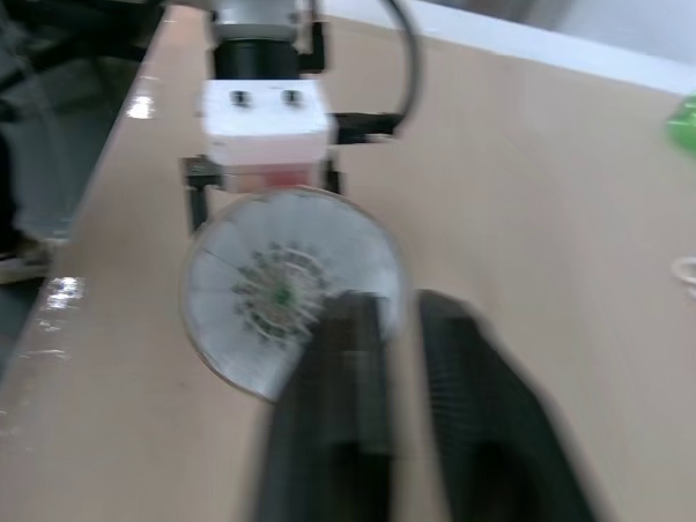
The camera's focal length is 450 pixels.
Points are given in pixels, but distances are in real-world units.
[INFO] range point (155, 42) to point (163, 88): 8.2 cm.
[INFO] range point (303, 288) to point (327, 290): 0.8 cm.
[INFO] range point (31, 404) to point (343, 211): 19.4 cm.
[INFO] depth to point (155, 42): 44.6 cm.
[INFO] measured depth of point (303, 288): 14.8 cm.
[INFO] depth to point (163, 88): 40.2 cm.
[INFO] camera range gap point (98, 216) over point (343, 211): 15.7 cm.
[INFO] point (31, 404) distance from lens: 22.1 cm.
